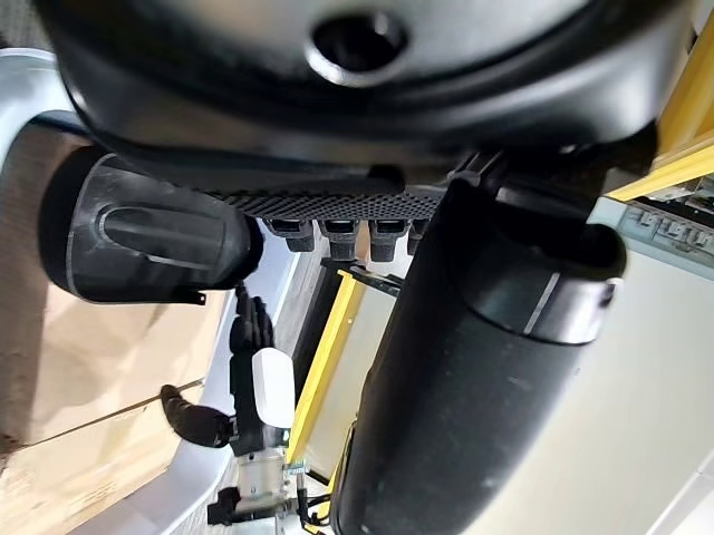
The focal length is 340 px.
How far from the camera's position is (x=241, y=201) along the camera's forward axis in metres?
0.079

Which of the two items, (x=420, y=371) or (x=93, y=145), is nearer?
(x=420, y=371)

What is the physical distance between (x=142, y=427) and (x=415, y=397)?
0.530m

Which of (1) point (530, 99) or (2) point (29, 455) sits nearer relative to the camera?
(1) point (530, 99)

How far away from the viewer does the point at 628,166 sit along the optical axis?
0.058 metres

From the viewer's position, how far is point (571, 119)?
0.050 m

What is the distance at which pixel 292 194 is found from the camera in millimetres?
70

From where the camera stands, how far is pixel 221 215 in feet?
1.371

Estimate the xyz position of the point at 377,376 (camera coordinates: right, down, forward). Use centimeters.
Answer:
(0.2, 2.3, 8.6)

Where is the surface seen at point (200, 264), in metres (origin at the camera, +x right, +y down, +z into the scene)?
(-0.208, -0.026, 0.418)

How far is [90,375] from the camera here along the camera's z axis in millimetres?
358

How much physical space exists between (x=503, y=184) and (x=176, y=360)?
51.6 centimetres

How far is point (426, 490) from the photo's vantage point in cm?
8.2

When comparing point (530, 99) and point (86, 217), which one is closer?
point (530, 99)

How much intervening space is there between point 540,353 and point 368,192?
4.5 cm

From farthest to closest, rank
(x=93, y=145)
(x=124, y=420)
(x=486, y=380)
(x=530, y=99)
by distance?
(x=124, y=420) > (x=93, y=145) > (x=486, y=380) > (x=530, y=99)

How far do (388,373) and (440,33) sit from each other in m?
0.065

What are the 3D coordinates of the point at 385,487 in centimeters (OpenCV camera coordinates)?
(0.4, 5.0, 8.5)

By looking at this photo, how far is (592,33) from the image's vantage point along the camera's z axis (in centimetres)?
4.1

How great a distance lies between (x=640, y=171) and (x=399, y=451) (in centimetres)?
7.4

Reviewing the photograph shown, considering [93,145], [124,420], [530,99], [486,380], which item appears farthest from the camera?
[124,420]

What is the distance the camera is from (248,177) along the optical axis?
2.42 inches

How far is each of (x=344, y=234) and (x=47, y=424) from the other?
397 mm
